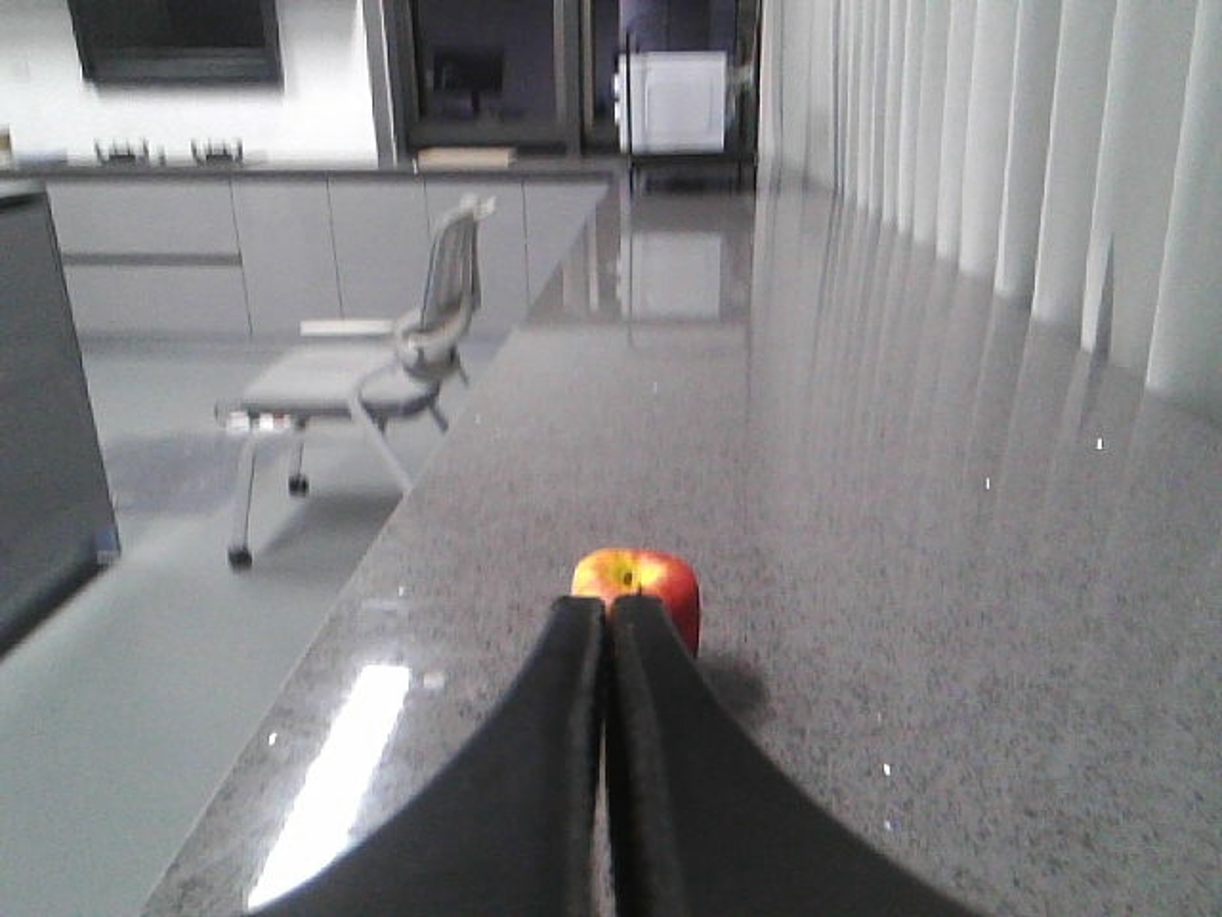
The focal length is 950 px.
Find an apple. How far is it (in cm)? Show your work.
Position in the image: (608, 574)
Endpoints: (586, 556), (700, 614)
Size in the image = sqrt((700 - 586)^2 + (614 - 556)^2) = 128 px
Actual size: about 6.1 cm
Depth = focal length * actual size / size in the image = 950 * 6.1 / 128 = 45.3 cm
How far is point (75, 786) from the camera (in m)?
1.620
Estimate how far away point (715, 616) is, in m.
0.528
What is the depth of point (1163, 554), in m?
0.587
